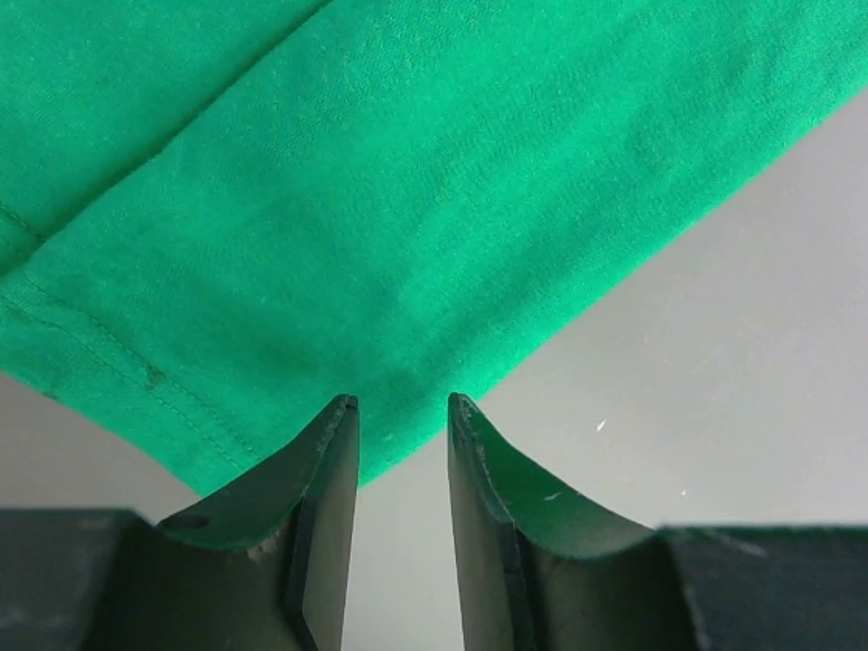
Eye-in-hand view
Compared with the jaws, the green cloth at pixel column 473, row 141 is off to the right.
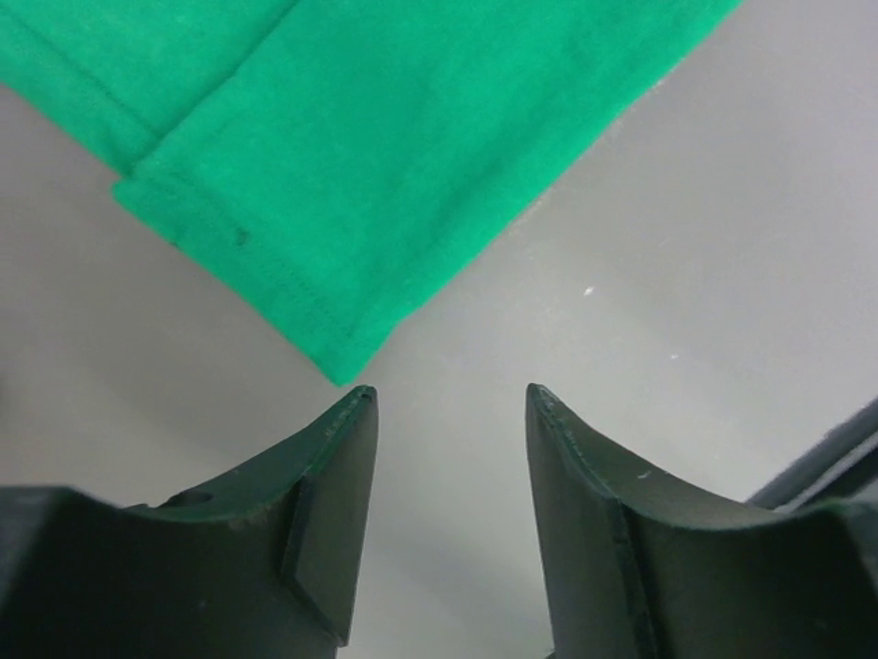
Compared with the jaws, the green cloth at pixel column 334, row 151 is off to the left.
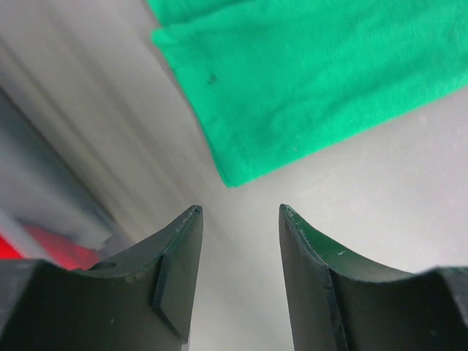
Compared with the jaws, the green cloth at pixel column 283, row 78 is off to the right.
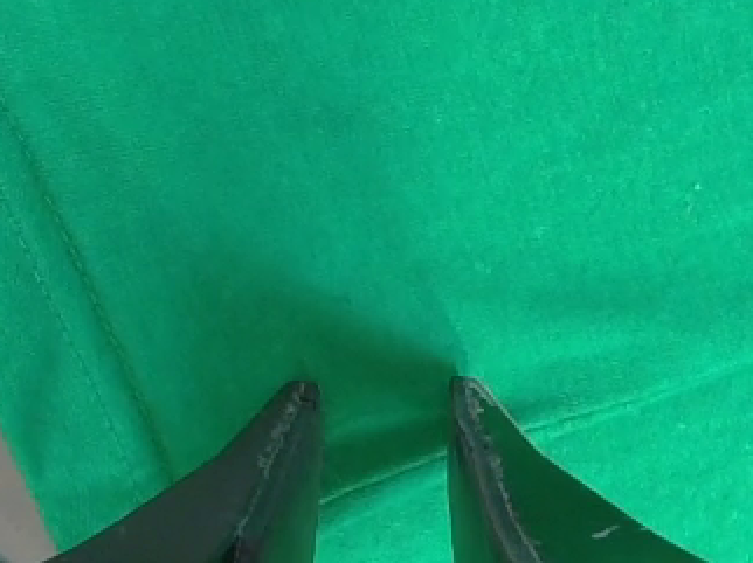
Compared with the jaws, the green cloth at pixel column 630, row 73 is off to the right.
